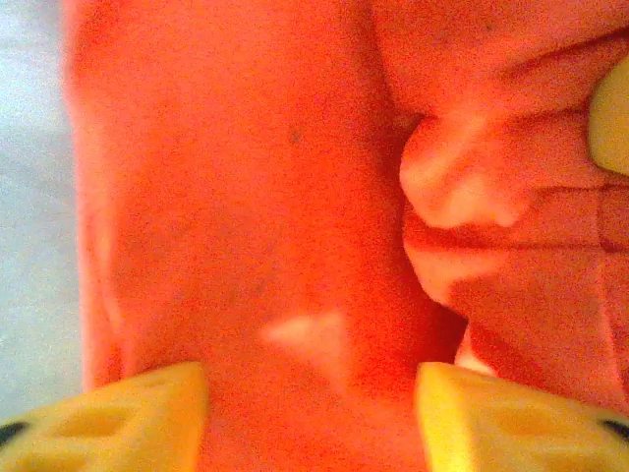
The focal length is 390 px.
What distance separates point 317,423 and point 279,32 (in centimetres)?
9.1

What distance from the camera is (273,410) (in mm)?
92

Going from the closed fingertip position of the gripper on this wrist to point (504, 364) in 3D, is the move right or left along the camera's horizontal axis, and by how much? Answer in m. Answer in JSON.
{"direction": "right", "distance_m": 0.040}

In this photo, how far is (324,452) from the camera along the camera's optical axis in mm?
98

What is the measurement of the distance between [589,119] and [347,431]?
0.085m

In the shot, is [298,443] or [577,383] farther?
[298,443]

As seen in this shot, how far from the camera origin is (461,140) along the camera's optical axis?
7.5 centimetres

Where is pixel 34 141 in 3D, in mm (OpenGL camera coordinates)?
(-53, 19, -74)

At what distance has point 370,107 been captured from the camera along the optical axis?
0.084 meters

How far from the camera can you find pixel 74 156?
78 millimetres

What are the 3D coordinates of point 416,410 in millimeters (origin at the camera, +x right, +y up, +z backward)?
(28, -44, -98)

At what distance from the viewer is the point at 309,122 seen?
82 millimetres

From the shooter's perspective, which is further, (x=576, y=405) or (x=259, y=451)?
(x=259, y=451)

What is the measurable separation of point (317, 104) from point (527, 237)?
5.0 cm

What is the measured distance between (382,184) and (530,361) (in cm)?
4.7

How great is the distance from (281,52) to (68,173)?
0.051 meters

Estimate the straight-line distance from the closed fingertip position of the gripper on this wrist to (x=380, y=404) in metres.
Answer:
0.018

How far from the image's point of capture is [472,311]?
0.080 meters

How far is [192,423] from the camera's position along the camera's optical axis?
3.33 inches

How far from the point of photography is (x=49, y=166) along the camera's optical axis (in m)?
0.076

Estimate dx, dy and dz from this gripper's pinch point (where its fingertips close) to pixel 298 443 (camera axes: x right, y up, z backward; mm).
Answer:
(-3, -16, -3)

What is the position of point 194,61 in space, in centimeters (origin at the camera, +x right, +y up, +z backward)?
(-2.4, 3.7, -8.0)
